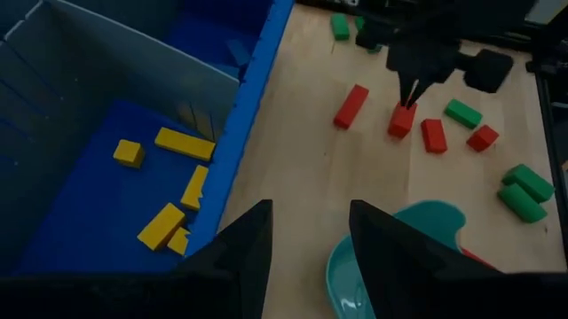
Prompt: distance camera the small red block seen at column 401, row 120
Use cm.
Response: 49.2 centimetres

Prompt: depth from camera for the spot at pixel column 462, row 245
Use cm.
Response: 43.7 centimetres

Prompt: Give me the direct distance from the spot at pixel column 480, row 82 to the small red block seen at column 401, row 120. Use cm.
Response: 16.4 centimetres

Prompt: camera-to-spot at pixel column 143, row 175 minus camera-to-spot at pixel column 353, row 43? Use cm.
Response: -16.4 centimetres

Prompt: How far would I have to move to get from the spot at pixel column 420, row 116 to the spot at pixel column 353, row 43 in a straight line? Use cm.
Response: 20.8 centimetres

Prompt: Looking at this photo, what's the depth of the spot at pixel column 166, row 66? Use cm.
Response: 33.6 centimetres

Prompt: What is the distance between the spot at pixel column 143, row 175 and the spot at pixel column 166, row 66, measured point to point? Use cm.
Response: 18.6 centimetres

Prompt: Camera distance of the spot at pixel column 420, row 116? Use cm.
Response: 53.3 centimetres

